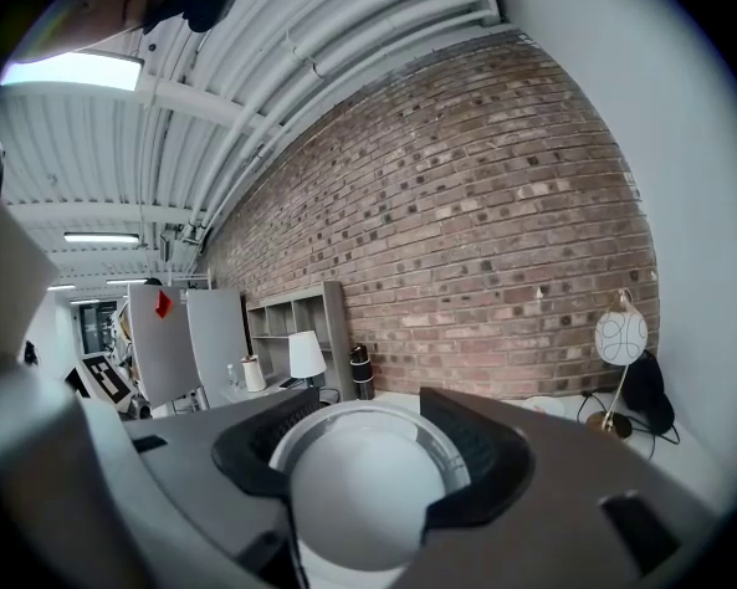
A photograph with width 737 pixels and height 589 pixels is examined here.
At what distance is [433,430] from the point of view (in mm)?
67

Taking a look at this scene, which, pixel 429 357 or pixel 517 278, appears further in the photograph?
pixel 429 357

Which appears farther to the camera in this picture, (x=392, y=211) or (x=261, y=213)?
(x=261, y=213)

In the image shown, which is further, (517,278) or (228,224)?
(228,224)

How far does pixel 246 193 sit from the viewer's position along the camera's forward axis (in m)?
1.659

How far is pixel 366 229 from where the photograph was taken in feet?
2.905

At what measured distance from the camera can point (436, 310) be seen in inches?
28.58

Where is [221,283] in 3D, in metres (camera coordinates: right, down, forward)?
(-2.002, -0.154, 2.179)

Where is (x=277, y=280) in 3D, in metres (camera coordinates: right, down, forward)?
(-0.685, -0.110, 1.333)

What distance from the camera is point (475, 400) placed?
0.231 feet

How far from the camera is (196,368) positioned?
1.197 meters

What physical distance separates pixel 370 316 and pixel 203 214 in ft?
8.786

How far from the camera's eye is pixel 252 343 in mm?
1283

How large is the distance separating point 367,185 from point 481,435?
1009 mm

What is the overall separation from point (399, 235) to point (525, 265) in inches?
19.85

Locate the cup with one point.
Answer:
(366, 497)

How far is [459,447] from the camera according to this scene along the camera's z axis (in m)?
0.063

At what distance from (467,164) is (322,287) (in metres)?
0.821
